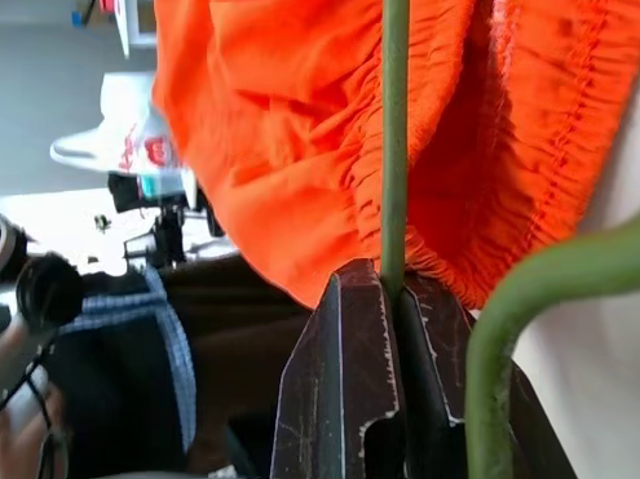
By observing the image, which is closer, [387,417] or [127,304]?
[387,417]

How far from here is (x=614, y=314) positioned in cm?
9.1

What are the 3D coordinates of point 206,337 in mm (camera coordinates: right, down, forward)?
(-152, 132, 691)

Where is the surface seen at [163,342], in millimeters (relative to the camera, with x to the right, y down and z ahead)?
(-199, 132, 657)

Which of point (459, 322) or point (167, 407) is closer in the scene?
point (459, 322)

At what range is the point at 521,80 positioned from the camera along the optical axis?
9.1 cm

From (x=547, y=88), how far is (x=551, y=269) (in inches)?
1.88

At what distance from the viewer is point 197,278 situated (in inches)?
30.20

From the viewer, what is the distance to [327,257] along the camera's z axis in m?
0.121

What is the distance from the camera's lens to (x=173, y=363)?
644mm

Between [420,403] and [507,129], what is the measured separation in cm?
5.7

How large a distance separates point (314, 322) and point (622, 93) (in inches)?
2.52

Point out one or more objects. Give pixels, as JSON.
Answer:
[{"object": "close green wire hanger", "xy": [612, 265]}]

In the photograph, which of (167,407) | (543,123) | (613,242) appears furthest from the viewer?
(167,407)

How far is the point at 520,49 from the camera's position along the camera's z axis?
0.091 metres

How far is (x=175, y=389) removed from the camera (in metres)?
0.635

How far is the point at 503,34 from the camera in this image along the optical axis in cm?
9.4
